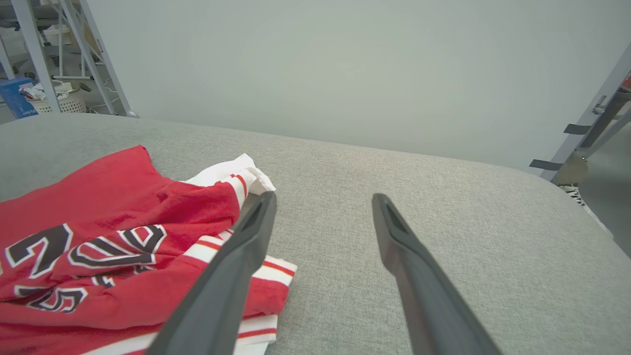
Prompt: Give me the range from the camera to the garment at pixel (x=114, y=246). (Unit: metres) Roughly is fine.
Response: roughly 0.17 m

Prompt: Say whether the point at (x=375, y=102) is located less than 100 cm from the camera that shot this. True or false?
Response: true

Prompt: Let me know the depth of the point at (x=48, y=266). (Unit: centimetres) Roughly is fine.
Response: roughly 18 cm

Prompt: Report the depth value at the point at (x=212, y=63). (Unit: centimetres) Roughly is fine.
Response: roughly 60 cm

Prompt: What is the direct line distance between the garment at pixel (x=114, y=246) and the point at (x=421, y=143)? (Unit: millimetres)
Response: roughly 586 mm

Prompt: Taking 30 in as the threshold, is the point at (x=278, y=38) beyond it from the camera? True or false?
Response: false

